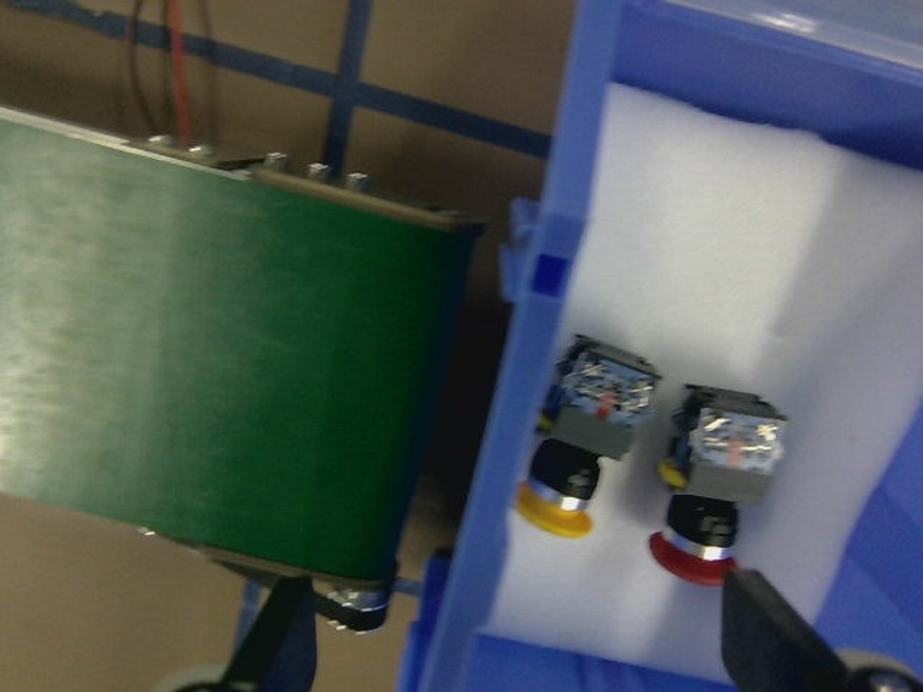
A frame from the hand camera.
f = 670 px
* **the foam forward separation from the jaw tips along the approach axis:** 0.126 m
* **gripper lateral delta to the foam:** right 0.106 m
* **Fingers up or down in cam image for the foam:** up
